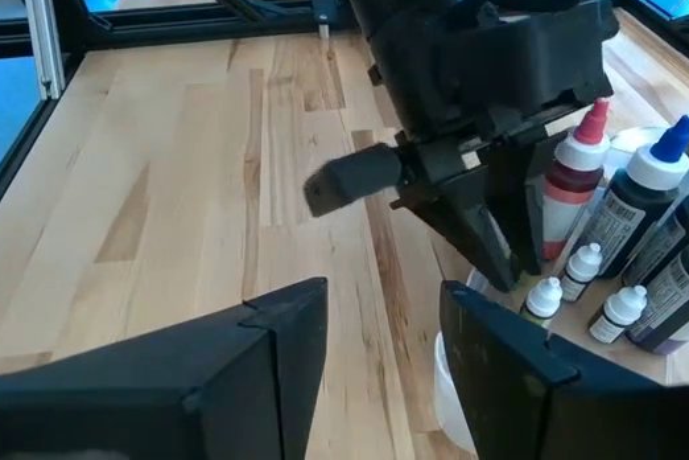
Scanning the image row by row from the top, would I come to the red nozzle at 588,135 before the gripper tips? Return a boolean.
True.
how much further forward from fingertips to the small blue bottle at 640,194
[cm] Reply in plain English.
For the fingertips to be even with the small blue bottle at 640,194, the arm must advance 13.4 centimeters.
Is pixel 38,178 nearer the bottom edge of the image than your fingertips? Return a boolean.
False.
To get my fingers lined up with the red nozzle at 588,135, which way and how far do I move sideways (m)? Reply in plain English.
The lateral offset of the red nozzle at 588,135 from the gripper fingertips is 0.122 meters right.
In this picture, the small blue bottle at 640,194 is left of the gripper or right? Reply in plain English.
To line up with the small blue bottle at 640,194, the gripper must shift right.
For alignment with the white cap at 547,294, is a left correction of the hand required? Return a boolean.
False
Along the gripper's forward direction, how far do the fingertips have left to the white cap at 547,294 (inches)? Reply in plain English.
Depth-wise, along the approach, the white cap at 547,294 lies in front of the fingers by 4.6 inches.
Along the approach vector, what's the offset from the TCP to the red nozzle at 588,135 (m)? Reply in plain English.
The axial distance from the jaws to the red nozzle at 588,135 is 0.143 meters.
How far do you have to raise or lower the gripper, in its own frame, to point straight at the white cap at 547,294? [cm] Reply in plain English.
The up/down offset of the white cap at 547,294 from the tool axis, in the gripper frame, is 6.7 centimeters down.
